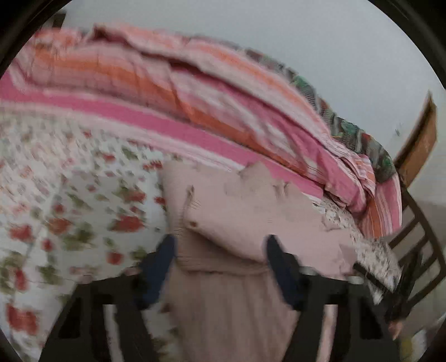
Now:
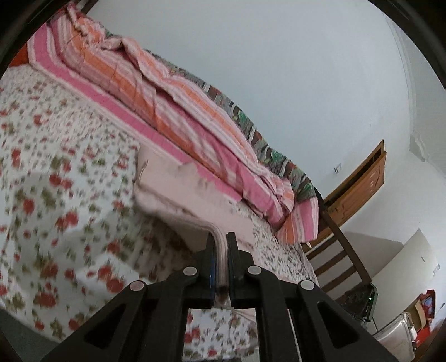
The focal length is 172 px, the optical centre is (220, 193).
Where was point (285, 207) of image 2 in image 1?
[368, 191]
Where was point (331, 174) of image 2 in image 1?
[394, 137]
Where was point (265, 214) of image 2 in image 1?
[348, 204]
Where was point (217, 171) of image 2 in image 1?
[292, 164]
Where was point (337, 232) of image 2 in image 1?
[418, 213]
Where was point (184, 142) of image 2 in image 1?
[238, 131]
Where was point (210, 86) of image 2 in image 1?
[247, 48]
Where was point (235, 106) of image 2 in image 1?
[287, 69]
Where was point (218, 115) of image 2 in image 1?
[275, 82]
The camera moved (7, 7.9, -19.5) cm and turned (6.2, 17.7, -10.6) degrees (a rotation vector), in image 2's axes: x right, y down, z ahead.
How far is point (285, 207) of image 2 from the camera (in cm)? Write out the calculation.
In image 1: (368, 191)
Lens distortion: too large to triangulate
Estimated depth: about 84.9 cm
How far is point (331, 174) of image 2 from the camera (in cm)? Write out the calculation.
In image 1: (394, 137)
Lens distortion: too large to triangulate
Estimated depth: about 138.2 cm
